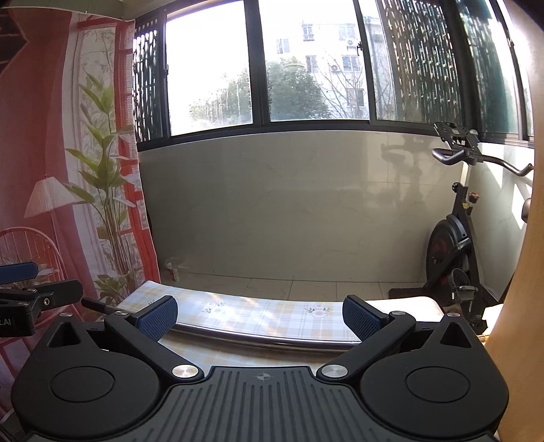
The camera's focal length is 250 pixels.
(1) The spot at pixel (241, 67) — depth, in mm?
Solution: 1485 mm.
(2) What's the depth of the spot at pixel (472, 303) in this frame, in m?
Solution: 0.697 m.
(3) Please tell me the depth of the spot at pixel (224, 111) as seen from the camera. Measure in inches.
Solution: 64.2 in.
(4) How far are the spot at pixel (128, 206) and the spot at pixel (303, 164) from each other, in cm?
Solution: 101.2 cm.
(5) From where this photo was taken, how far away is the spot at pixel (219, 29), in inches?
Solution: 55.0 in.
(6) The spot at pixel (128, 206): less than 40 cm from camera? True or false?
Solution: False.
